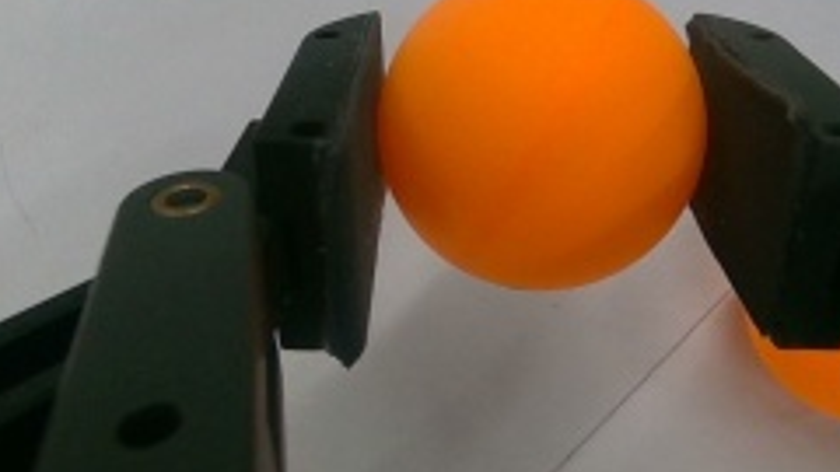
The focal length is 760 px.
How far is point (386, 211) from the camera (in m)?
0.153
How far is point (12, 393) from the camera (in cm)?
6.9
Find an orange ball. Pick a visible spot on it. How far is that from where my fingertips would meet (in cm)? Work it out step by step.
Where the fingertips would meet: at (519, 111), depth ~ 10.8 cm
Orange ball: at (544, 124), depth ~ 8.3 cm
Forward = object depth - fingertip depth = 8.3 - 10.8 = -2.5 cm
Right of the fingertips ~ 0.2 cm
Down from the fingertips ~ 0.2 cm
Straight-line distance = sqrt(forward**2 + right**2 + down**2) = sqrt((-2.5)**2 + 0.2**2 + 0.2**2) = 2.5 cm
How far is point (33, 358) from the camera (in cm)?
7.3
